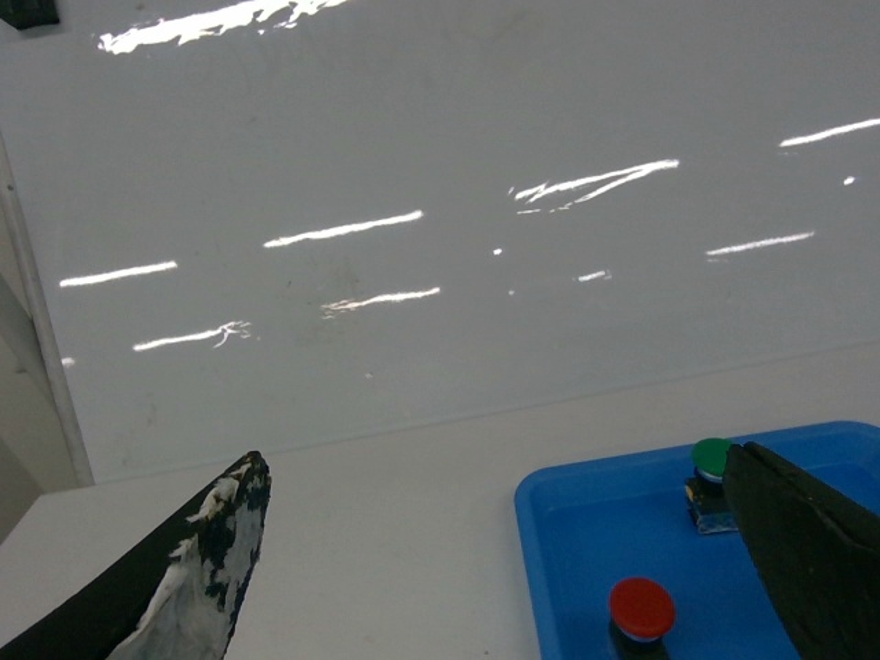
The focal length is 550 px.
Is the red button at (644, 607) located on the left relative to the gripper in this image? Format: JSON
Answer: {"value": false}
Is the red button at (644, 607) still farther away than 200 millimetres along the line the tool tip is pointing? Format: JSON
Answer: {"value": false}
